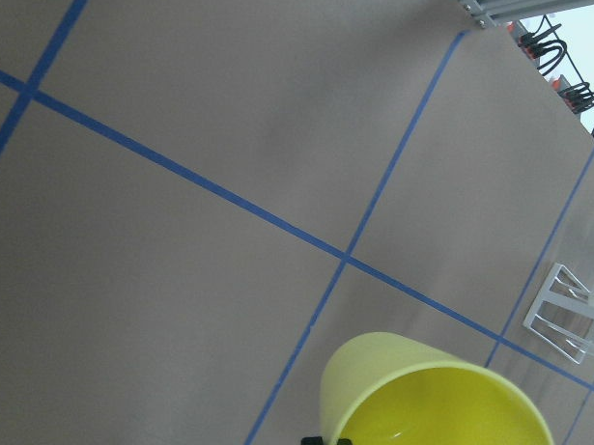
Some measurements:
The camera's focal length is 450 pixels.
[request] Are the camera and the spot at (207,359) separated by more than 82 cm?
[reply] no
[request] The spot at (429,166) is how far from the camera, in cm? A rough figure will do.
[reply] That's 64 cm.
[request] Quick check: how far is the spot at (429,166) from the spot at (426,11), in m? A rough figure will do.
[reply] My estimate is 0.20 m.
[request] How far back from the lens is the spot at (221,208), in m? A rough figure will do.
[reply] The camera is 0.50 m from the spot at (221,208).
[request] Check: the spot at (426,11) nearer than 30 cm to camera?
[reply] no
